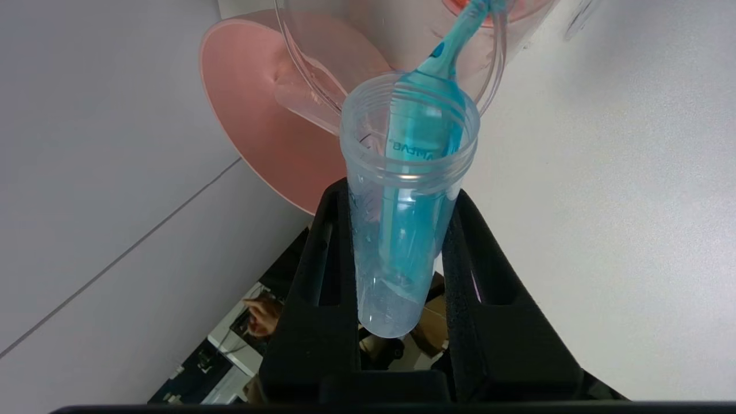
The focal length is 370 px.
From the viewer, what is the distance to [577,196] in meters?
0.237

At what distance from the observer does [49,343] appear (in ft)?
1.168

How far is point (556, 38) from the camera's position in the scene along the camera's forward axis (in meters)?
0.183

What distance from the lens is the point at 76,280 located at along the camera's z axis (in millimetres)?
340

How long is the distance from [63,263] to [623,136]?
42.5cm

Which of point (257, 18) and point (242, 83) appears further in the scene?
point (242, 83)

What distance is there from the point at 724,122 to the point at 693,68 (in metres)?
0.030

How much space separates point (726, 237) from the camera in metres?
0.199

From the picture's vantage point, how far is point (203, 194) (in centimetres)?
43.1

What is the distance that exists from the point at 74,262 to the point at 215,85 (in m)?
0.216

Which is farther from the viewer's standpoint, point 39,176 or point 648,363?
point 648,363

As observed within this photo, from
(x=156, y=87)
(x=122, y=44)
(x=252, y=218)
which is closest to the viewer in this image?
(x=122, y=44)

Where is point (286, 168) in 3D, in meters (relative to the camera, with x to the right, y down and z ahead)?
(-0.064, -0.029, 0.302)

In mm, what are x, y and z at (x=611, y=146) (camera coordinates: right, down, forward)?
(136, -32, 203)

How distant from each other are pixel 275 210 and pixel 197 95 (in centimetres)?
31.1

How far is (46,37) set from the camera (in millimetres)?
218

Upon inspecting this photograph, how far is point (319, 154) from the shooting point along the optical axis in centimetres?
30.8

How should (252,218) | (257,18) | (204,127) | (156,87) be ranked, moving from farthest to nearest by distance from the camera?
(252,218) > (204,127) > (156,87) > (257,18)

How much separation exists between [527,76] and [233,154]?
341 mm

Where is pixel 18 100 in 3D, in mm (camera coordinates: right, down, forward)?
(-211, -63, 225)

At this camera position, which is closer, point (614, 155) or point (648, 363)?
point (614, 155)

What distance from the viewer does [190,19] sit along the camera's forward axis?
0.292 m

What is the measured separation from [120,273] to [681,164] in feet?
1.548
